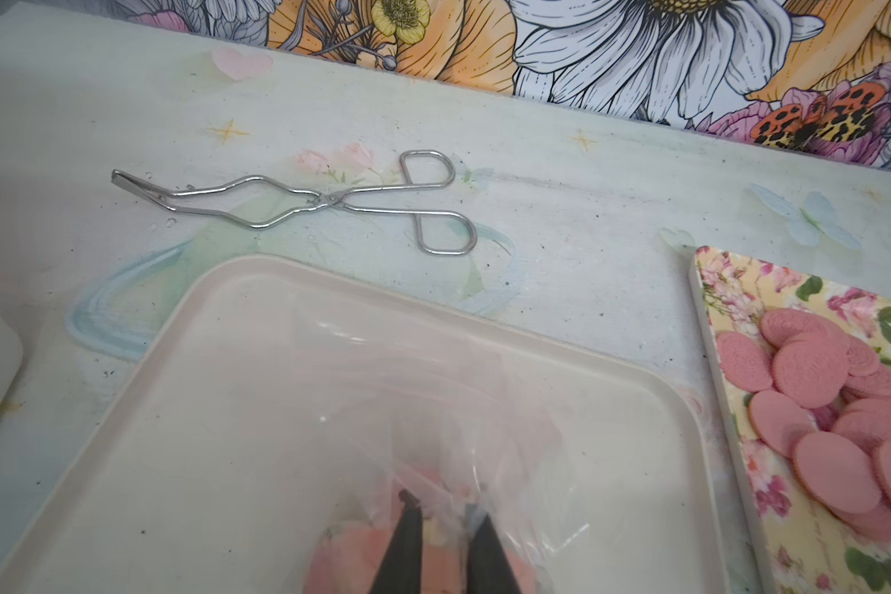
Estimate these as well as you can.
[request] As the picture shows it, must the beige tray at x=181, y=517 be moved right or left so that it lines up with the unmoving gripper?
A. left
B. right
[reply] B
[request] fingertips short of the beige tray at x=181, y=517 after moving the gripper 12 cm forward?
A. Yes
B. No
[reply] B
